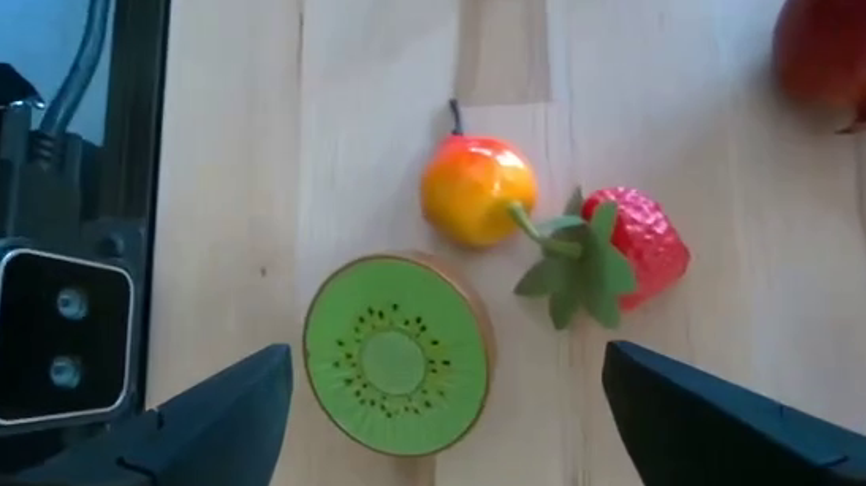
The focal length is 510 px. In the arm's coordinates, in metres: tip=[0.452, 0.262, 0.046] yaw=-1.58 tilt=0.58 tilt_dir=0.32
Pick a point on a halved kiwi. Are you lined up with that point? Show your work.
Halved kiwi: at (398, 375)
Going straight down, the gripper lands at: (464, 359)
Error right in the image ≈ -0.017 m
Error up in the image ≈ -0.004 m
Image right, in the arm's axes = (cos(yaw), sin(yaw)) = (cos(-1.58), sin(-1.58)) = (-0.009, -1.000)
Image up, in the arm's axes = (-sin(yaw), cos(yaw)) = (1.000, -0.009)
Move = error right · image right + error up · image up = -0.017 · (-0.009, -1.000) + (-0.004) · (1.000, -0.009) = (-0.004, 0.017) m
Goal = tip + move = (0.452, 0.262) + (-0.004, 0.017) = (0.448, 0.279) m
Length of the move = √((-0.004)² + 0.017²) = 0.017 m
Lined up (within 0.02 m)? 0.017 < 0.02, so yes
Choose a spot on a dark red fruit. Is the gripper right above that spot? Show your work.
Dark red fruit: at (843, 59)
Going straight down, the gripper lands at: (464, 359)
Error right in the image ≈ 0.092 m
Error up in the image ≈ 0.072 m
Image right, in the arm's axes = (cos(yaw), sin(yaw)) = (cos(-1.58), sin(-1.58)) = (-0.009, -1.000)
Image up, in the arm's axes = (-sin(yaw), cos(yaw)) = (1.000, -0.009)
Move = error right · image right + error up · image up = 0.092 · (-0.009, -1.000) + 0.072 · (1.000, -0.009) = (0.071, -0.093) m
Goal = tip + move = (0.452, 0.262) + (0.071, -0.093) = (0.523, 0.169) m
Length of the move = √(0.071² + (-0.093)²) = 0.117 m
Lined up (within 0.02 m)? 0.117 ≥ 0.02, so no
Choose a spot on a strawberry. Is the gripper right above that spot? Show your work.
Strawberry: at (637, 239)
Going straight down, the gripper lands at: (464, 359)
Error right in the image ≈ 0.042 m
Error up in the image ≈ 0.028 m
Image right, in the arm's axes = (cos(yaw), sin(yaw)) = (cos(-1.58), sin(-1.58)) = (-0.009, -1.000)
Image up, in the arm's axes = (-sin(yaw), cos(yaw)) = (1.000, -0.009)
Move = error right · image right + error up · image up = 0.042 · (-0.009, -1.000) + 0.028 · (1.000, -0.009) = (0.028, -0.042) m
Goal = tip + move = (0.452, 0.262) + (0.028, -0.042) = (0.480, 0.220) m
Length of the move = √(0.028² + (-0.042)²) = 0.050 m
Lined up (within 0.02 m)? 0.050 ≥ 0.02, so no
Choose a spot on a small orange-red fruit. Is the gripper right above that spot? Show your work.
Small orange-red fruit: at (477, 187)
Going straight down, the gripper lands at: (464, 359)
Error right in the image ≈ 0.003 m
Error up in the image ≈ 0.045 m
Image right, in the arm's axes = (cos(yaw), sin(yaw)) = (cos(-1.58), sin(-1.58)) = (-0.009, -1.000)
Image up, in the arm's axes = (-sin(yaw), cos(yaw)) = (1.000, -0.009)
Move = error right · image right + error up · image up = 0.003 · (-0.009, -1.000) + 0.045 · (1.000, -0.009) = (0.045, -0.003) m
Goal = tip + move = (0.452, 0.262) + (0.045, -0.003) = (0.497, 0.259) m
Length of the move = √(0.045² + (-0.003)²) = 0.045 m
Lined up (within 0.02 m)? 0.045 ≥ 0.02, so no
